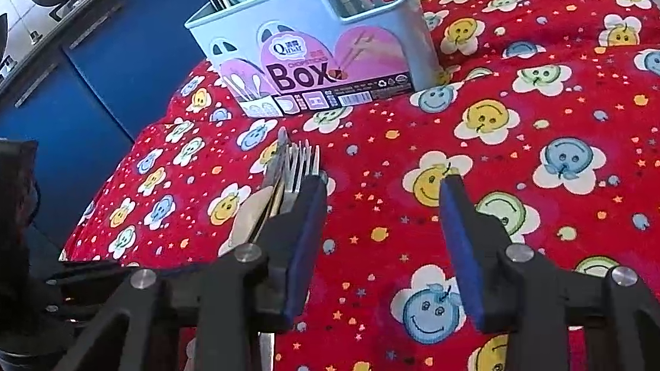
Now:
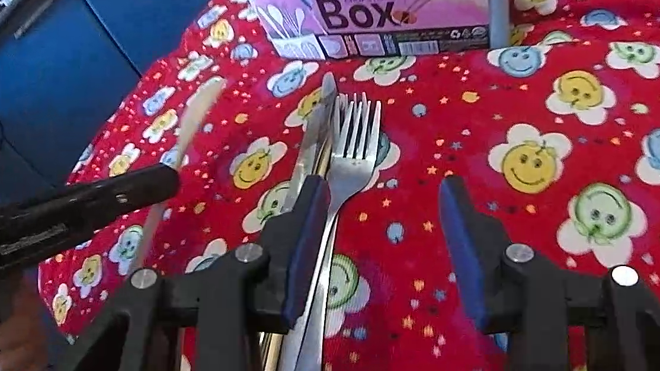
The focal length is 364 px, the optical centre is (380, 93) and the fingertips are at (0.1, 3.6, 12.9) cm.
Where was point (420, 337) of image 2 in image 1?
[346, 326]
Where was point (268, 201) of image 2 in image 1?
[237, 233]
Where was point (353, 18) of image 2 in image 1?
[298, 79]
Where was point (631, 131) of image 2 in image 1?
[530, 144]
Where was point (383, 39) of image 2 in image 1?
[325, 94]
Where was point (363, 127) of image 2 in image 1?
[307, 168]
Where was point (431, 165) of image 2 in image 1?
[358, 192]
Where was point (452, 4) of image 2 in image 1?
[374, 59]
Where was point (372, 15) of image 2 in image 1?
[312, 75]
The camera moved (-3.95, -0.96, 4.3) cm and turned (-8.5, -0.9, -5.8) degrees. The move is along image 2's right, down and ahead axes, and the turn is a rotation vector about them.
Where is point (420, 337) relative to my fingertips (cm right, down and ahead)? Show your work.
In image 1: (346, 326)
Lens distortion: too large to triangulate
Depth by eye ≈ 11.9 cm
Right of the camera ≈ 1.6 cm
Down from the camera ≈ 9.6 cm
From the fingertips = (right, down, depth) − fingertips = (1.6, 9.6, 11.9) − (0.1, 3.6, 12.9) = (1.5, 6.0, -1.0) cm
Between the fingers? no
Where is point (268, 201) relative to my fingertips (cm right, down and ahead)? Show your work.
In image 1: (237, 233)
Lens distortion: too large to triangulate
Depth by eye ≈ 19.1 cm
Right of the camera ≈ -6.3 cm
Down from the camera ≈ 6.1 cm
From the fingertips = (right, down, depth) − fingertips = (-6.3, 6.1, 19.1) − (0.1, 3.6, 12.9) = (-6.4, 2.5, 6.2) cm
Between the fingers? no
